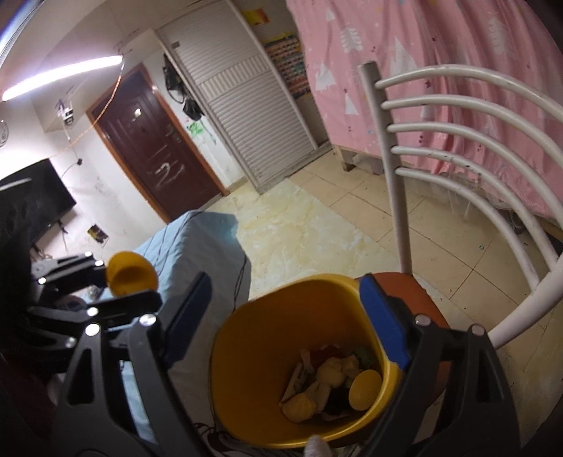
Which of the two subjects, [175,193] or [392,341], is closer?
[392,341]

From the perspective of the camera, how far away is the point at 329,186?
169.0cm

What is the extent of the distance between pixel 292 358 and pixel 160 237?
0.35 metres

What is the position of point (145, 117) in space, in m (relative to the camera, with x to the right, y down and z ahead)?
(-1.639, -1.217, 1.935)

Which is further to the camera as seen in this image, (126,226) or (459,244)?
(126,226)

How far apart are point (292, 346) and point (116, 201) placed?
107.59 inches

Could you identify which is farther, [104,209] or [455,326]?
[104,209]

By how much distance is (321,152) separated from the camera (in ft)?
7.12

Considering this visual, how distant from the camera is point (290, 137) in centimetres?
201.2

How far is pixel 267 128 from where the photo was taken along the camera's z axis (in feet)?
6.25

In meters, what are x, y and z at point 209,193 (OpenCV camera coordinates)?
(-0.955, -0.360, 2.601)

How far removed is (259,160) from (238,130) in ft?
1.17

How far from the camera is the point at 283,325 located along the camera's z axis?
0.33 metres

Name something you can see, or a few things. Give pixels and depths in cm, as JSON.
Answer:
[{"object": "red chair seat", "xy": [404, 281], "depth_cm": 40.4}, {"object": "bin", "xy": [247, 338], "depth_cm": 30.4}, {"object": "shuttered cupboard", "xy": [247, 105], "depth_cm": 174.3}, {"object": "round pale lid", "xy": [365, 389], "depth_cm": 26.0}, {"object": "dark door", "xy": [147, 140], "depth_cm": 205.7}]

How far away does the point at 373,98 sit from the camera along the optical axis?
10.39 inches

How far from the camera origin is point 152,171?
2226 mm

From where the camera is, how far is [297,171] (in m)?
2.16

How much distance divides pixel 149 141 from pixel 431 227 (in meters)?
2.80
